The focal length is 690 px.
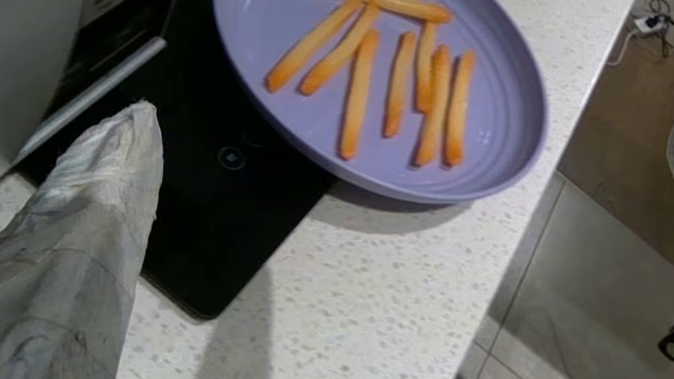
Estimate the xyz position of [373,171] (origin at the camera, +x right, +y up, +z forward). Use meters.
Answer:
(0.019, 0.010, 0.346)

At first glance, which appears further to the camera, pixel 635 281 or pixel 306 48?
pixel 635 281

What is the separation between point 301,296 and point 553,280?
3.919 ft

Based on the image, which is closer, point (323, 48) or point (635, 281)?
point (323, 48)

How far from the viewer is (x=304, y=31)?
376 mm

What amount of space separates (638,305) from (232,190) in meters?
1.386

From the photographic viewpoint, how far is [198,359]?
273mm

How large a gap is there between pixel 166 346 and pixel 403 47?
221 millimetres

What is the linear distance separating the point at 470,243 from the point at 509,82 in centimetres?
11.7

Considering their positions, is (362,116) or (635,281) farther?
(635,281)

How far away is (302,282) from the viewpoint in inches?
12.21

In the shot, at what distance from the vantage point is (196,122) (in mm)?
321

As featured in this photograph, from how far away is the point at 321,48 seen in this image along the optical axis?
37.5 cm

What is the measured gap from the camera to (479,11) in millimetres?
436

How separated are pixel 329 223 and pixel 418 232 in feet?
0.165

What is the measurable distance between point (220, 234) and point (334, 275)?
57 mm

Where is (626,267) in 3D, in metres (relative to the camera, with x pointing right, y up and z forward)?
(0.648, -0.174, 1.512)

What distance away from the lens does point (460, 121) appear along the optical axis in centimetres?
38.2

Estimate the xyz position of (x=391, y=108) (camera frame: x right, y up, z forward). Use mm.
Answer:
(30, 44, 369)

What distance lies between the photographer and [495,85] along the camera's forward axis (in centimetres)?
41.8

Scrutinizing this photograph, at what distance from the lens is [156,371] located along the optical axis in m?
0.265
